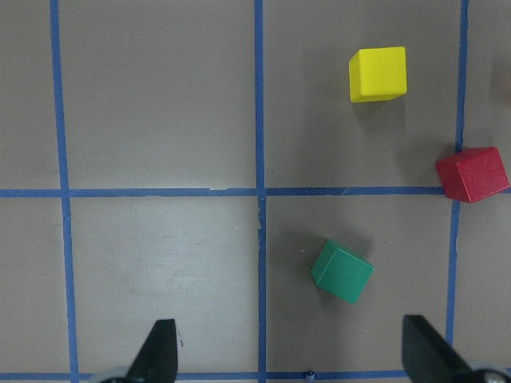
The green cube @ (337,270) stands 5 cm high.
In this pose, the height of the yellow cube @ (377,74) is 5 cm.
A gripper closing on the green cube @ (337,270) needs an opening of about 6 cm.
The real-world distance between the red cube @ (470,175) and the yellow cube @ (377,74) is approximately 15 cm.
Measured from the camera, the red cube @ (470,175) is 40 cm away.
